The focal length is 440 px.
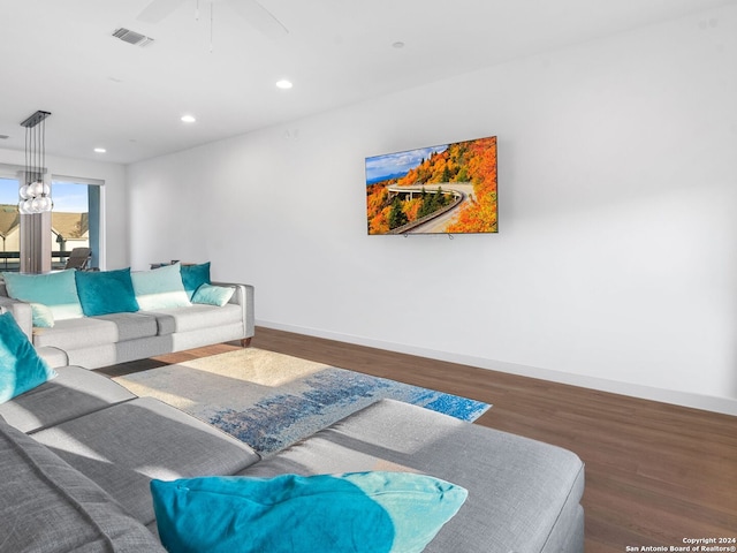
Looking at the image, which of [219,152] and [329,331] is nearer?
[329,331]

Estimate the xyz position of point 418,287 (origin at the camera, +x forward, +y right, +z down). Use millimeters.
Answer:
(4402, 501, 109)

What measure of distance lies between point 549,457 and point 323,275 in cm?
404

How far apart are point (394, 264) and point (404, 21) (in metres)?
2.23

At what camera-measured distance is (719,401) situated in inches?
116

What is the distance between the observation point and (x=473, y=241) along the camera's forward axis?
4.01 m

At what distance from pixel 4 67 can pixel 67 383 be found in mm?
3386

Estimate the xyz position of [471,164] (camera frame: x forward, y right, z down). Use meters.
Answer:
(3.79, 0.89, -0.97)

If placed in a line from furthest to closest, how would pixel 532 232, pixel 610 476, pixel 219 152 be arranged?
pixel 219 152 → pixel 532 232 → pixel 610 476

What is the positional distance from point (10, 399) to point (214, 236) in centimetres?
495

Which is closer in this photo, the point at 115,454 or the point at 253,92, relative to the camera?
the point at 115,454

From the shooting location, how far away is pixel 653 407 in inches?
120

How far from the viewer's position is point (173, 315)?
4.05 m

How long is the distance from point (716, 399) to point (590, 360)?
0.80m

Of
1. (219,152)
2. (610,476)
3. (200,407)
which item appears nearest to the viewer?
(610,476)

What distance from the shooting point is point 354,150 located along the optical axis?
4836mm

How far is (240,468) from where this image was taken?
136 cm

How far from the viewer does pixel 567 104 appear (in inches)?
137

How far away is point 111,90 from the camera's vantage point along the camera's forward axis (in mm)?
4395

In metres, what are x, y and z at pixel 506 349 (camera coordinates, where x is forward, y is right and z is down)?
(3.88, 1.21, 0.64)

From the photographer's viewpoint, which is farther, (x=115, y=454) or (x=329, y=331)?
(x=329, y=331)

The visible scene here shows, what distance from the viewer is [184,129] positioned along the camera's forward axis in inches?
231

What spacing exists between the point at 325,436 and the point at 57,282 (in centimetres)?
342
